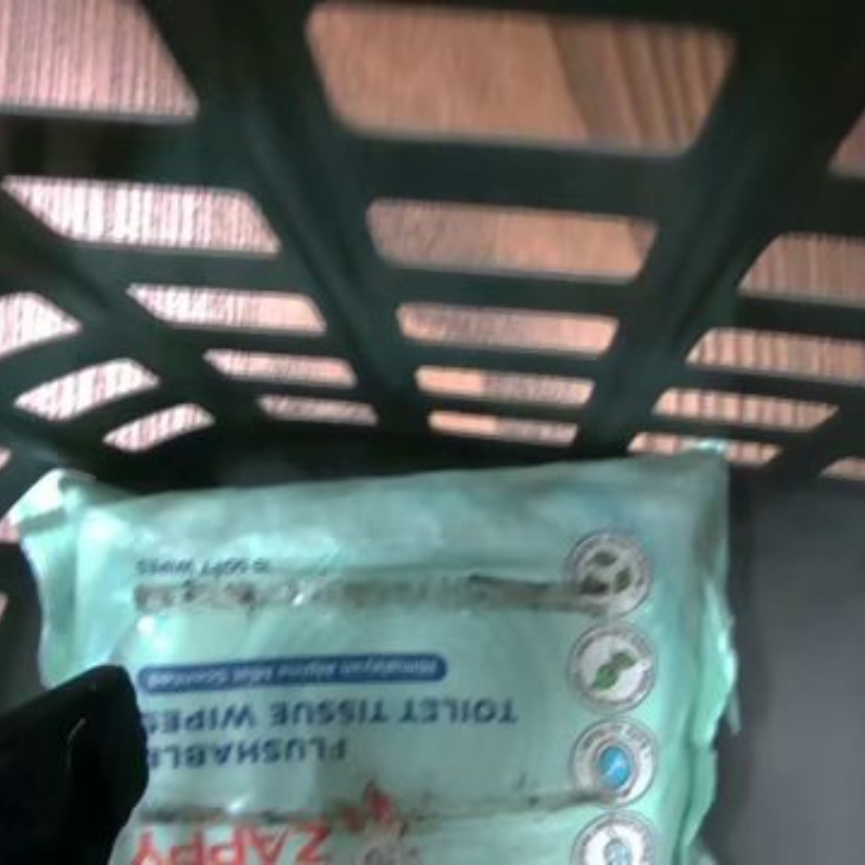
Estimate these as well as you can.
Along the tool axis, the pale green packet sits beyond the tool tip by 1.1in.
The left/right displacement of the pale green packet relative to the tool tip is 0.6in to the left.
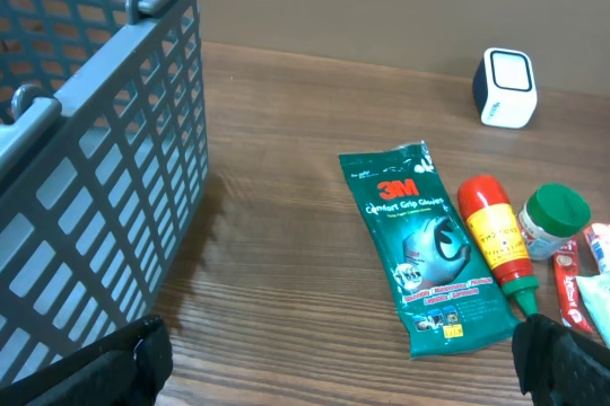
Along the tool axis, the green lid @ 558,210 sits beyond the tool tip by 12.1in.
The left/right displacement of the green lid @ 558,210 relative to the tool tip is 9.6in to the right.
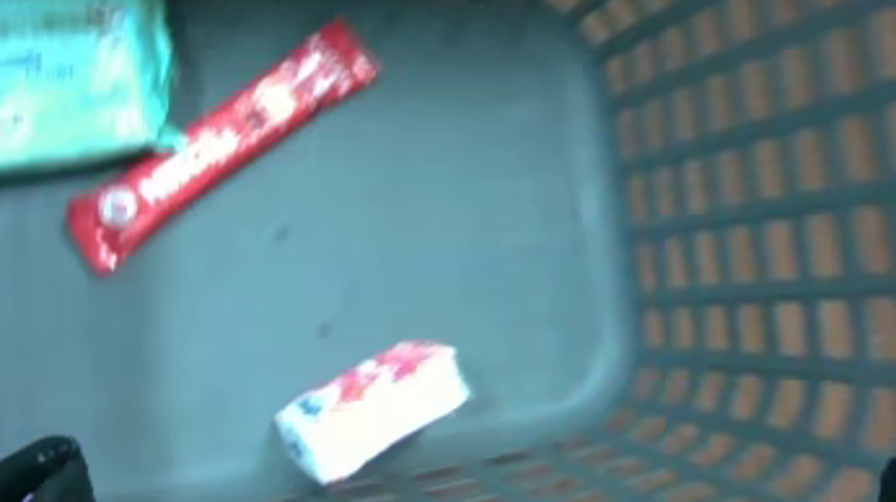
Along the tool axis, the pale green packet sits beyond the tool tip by 9.3in.
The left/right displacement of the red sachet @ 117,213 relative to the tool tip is 6.3in to the left.
